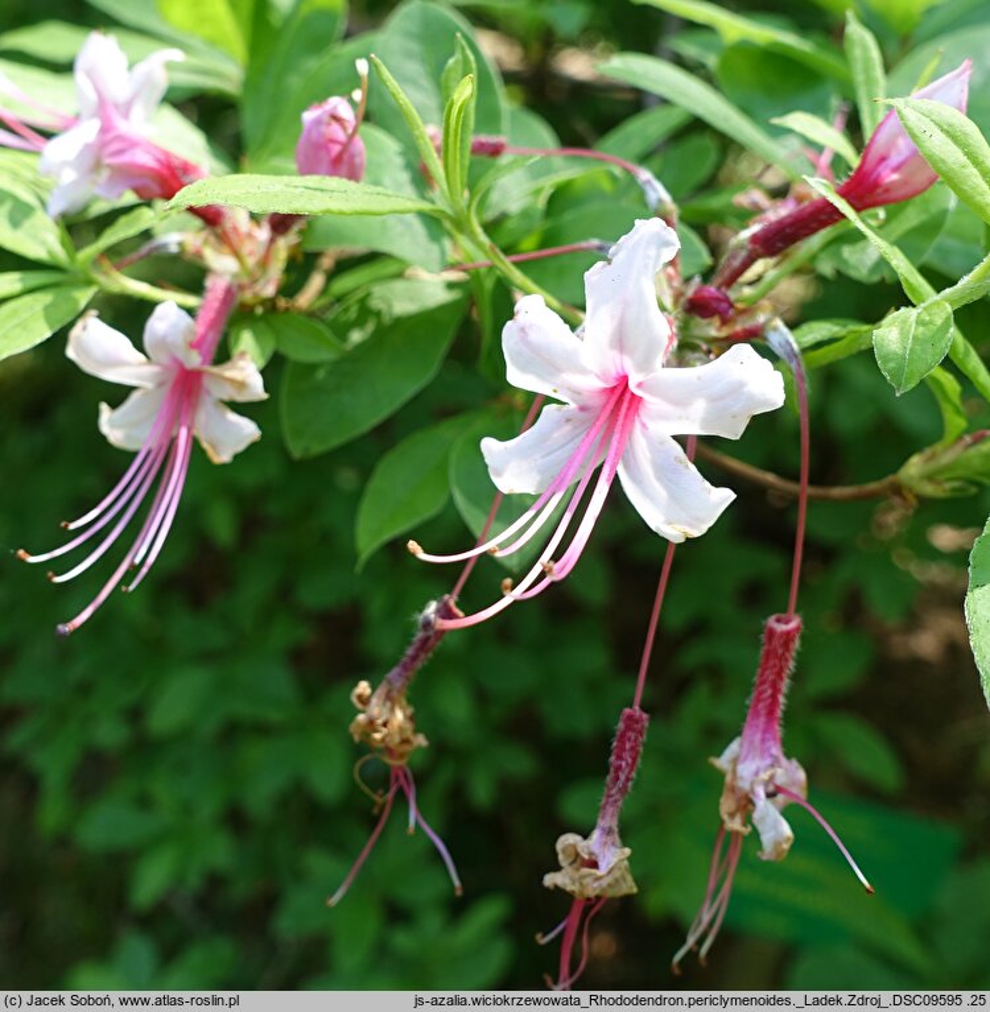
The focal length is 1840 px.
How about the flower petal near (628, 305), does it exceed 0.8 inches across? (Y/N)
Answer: N
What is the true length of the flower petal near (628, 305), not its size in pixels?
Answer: 0.8 inches
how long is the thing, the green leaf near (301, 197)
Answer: 1.3 inches
